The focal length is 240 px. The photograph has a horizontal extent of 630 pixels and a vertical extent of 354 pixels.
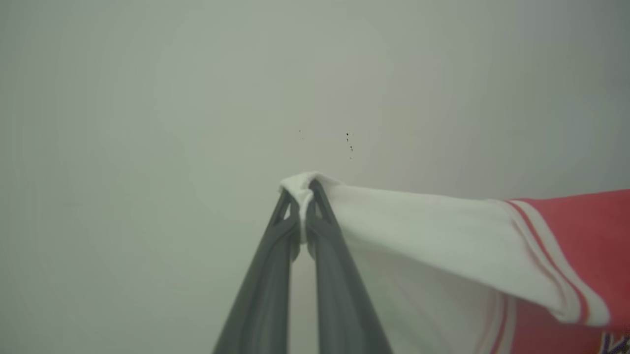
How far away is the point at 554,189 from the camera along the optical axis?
48.8 centimetres

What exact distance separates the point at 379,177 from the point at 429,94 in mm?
191

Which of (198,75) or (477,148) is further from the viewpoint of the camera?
(477,148)

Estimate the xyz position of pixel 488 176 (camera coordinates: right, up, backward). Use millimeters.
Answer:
(352, -13, -476)

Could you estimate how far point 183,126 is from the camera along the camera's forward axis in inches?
15.31

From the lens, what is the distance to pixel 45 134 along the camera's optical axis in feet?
1.122

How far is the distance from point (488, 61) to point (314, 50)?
0.357 meters

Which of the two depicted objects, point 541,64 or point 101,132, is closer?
point 101,132

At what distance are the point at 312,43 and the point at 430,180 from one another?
1.115 ft

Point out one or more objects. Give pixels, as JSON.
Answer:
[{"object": "plain pale wall", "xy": [197, 98]}, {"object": "white sleeve", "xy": [418, 225]}]

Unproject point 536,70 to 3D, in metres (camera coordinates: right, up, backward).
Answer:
(0.474, 0.212, -0.486)

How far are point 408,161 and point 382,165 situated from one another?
5.3 centimetres

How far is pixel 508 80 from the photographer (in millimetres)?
481

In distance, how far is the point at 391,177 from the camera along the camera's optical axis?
18.03 inches

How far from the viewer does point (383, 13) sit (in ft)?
1.457

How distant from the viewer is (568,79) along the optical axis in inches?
19.42

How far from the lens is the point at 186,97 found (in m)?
0.389
